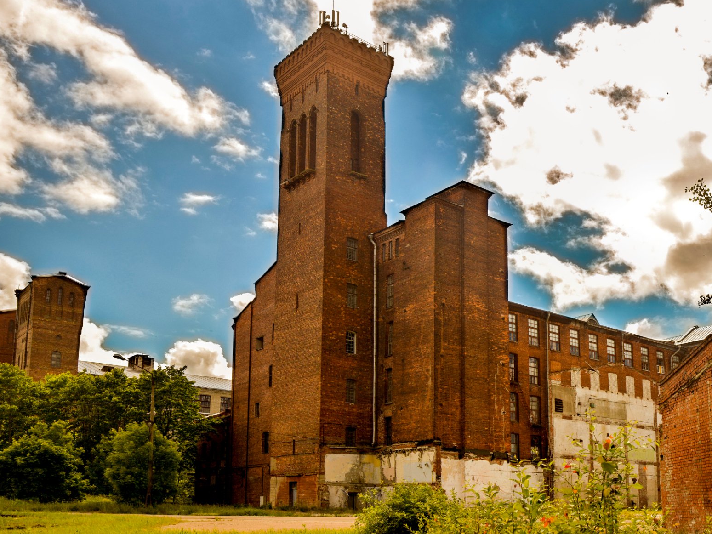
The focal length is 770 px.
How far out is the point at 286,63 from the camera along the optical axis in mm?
46709

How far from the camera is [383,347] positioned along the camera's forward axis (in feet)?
135

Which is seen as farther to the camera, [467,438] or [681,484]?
[467,438]

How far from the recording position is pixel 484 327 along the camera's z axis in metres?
39.8

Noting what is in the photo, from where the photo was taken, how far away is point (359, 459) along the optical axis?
128 feet

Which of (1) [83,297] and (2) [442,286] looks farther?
(1) [83,297]

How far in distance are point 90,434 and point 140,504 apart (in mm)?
10844

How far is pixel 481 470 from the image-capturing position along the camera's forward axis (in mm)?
37306

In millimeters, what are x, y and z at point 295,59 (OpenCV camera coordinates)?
(-3585, -12309, 45899)

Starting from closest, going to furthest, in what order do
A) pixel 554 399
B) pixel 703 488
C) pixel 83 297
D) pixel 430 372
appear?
pixel 703 488, pixel 430 372, pixel 554 399, pixel 83 297

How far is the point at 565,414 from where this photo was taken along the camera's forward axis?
45.1m

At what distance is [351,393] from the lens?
4029cm

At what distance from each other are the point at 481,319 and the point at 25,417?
28.1 meters

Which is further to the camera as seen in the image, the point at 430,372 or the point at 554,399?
the point at 554,399

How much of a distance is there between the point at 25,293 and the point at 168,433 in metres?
33.4

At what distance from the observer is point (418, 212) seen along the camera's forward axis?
39.9m

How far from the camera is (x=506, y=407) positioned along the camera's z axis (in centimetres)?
3981

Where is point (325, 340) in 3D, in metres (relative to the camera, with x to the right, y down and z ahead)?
(-1.55, 3.76, 39.79)

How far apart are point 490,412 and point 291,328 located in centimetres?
1165

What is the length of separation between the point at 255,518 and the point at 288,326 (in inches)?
535

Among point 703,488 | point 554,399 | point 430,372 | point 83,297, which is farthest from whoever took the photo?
point 83,297

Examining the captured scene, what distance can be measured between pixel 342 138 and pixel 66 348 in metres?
40.6

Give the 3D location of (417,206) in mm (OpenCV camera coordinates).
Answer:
(3185, -3170, 40032)
